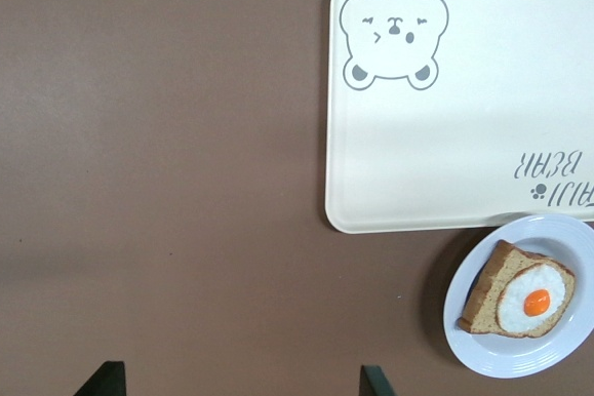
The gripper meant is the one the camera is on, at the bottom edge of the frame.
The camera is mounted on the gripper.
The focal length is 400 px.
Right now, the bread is 0.41 metres from the gripper tips.
